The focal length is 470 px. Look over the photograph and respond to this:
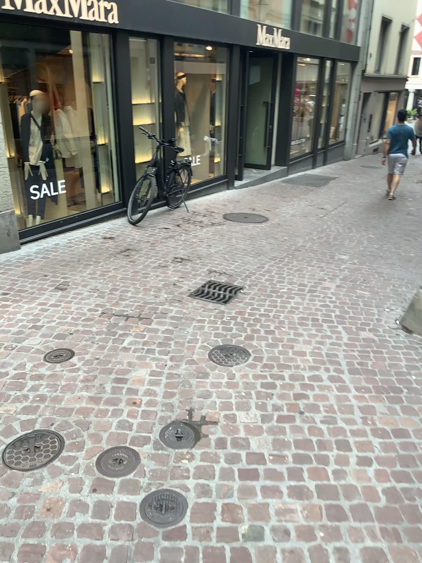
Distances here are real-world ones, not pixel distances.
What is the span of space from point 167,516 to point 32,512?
557mm

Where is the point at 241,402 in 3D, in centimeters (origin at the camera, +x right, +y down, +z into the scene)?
(18, 73, 270)

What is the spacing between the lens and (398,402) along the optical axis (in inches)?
106

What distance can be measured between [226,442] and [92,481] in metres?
0.68

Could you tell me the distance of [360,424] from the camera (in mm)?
2504

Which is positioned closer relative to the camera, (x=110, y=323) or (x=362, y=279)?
(x=110, y=323)

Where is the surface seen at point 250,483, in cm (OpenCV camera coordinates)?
(18, 94, 211)

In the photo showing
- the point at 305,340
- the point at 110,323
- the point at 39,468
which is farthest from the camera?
the point at 110,323

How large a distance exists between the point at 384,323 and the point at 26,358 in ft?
8.79

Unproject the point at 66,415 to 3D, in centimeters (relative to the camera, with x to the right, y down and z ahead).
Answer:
(-79, 77, 255)

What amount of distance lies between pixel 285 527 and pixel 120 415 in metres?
1.08

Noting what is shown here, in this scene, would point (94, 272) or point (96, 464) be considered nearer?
point (96, 464)

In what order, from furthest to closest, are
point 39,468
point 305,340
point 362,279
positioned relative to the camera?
point 362,279 → point 305,340 → point 39,468

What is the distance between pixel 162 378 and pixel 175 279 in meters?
1.80

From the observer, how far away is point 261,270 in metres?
4.93

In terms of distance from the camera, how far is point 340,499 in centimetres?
203

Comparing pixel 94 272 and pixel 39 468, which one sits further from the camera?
pixel 94 272

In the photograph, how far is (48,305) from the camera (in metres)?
3.94

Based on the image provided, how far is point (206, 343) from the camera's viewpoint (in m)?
3.40

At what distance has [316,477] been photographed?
215 cm

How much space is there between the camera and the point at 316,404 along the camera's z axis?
2.67 metres

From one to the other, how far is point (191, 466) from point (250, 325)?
5.26 ft

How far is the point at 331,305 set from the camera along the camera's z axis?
4.05m
